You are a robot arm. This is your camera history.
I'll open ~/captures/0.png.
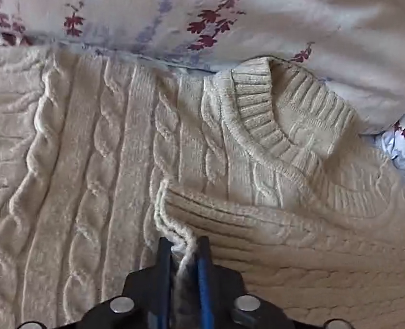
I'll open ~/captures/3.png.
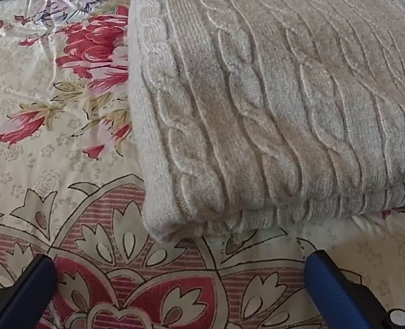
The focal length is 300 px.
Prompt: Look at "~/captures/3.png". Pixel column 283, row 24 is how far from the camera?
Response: ~11.4 cm

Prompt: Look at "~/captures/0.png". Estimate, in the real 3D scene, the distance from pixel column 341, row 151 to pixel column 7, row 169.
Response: ~21.4 cm

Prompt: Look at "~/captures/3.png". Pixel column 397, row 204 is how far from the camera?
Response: ~12.0 cm

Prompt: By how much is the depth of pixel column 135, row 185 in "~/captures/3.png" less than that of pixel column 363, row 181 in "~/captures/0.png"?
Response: 9.5 cm

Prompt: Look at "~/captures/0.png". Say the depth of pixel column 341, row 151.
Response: ~21.0 cm

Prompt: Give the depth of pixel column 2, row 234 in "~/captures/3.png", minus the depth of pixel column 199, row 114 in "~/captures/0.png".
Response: -5.1 cm

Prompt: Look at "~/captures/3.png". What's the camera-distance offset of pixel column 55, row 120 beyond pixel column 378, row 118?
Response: ~4.4 cm

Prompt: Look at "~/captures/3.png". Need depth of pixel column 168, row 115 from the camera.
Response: ~10.5 cm

